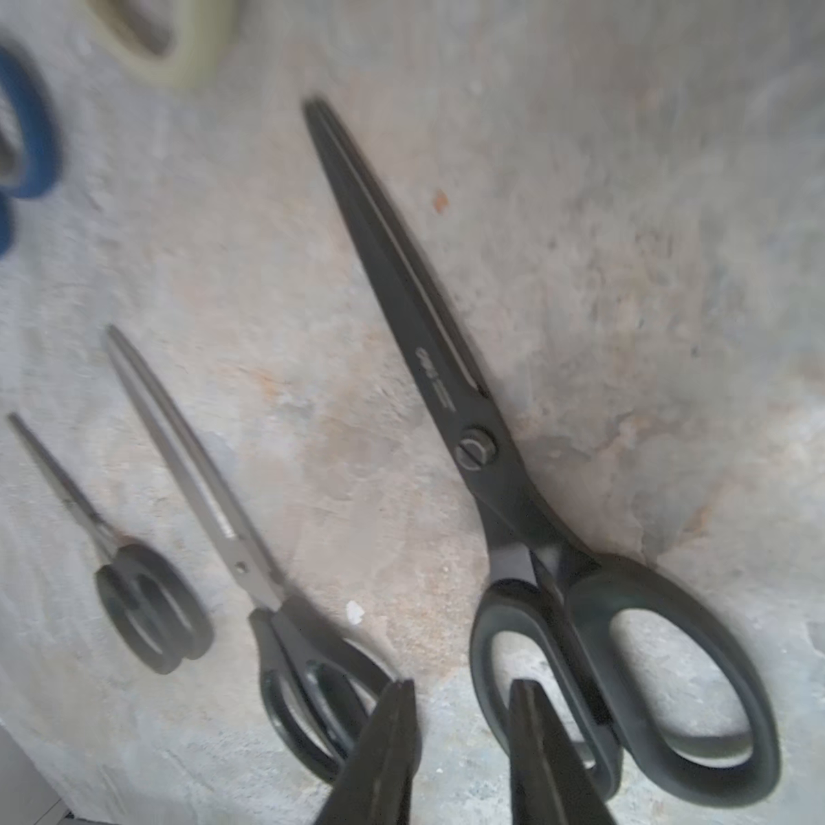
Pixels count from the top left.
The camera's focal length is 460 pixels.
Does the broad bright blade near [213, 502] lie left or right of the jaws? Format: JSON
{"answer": "left"}
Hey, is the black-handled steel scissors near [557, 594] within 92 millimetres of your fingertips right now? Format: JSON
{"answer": true}
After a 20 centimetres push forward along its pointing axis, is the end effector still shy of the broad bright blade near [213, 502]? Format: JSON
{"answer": false}
